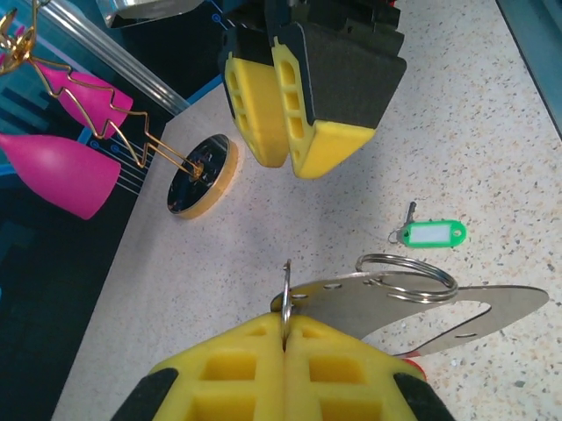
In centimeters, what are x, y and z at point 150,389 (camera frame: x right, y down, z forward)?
(-2.2, 3.1, 5.8)

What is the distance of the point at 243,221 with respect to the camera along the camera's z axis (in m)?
0.449

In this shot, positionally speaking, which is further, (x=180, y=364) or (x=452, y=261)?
(x=452, y=261)

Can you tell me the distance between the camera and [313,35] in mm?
127

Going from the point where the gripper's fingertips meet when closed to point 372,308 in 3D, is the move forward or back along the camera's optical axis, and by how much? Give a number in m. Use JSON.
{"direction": "forward", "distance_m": 0.025}

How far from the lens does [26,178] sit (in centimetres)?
38.0

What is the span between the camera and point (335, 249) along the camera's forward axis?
1.077ft

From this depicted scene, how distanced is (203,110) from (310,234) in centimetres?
50.4

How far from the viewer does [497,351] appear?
0.208m

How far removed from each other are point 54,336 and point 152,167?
0.394m

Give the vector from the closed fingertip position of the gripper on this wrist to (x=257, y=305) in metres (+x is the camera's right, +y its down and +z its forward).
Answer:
(-0.026, 0.066, 0.266)

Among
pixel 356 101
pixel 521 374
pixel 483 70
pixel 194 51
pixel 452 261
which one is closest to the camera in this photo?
pixel 356 101

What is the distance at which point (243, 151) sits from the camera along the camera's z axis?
0.540m

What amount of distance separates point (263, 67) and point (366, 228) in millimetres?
185

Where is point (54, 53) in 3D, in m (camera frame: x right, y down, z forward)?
(-0.471, -0.324, 0.701)

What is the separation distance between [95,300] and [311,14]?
2.167 feet

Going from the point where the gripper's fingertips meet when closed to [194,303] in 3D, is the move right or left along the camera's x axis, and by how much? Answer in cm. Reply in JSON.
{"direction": "left", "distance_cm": 11.1}

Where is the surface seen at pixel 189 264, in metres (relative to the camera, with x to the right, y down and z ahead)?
(-0.130, 0.077, 0.486)

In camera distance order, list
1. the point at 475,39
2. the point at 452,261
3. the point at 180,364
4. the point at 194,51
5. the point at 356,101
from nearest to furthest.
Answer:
the point at 180,364, the point at 356,101, the point at 452,261, the point at 475,39, the point at 194,51

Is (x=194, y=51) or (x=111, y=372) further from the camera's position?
(x=194, y=51)

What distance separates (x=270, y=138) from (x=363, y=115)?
64 millimetres

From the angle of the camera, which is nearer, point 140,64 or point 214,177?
point 214,177

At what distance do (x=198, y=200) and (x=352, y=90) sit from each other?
40.6cm

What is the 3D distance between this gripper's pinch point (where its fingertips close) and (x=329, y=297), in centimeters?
2.1

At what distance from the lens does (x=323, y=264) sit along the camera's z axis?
1.082ft

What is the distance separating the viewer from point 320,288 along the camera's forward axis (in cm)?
10.2

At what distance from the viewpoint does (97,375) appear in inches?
19.76
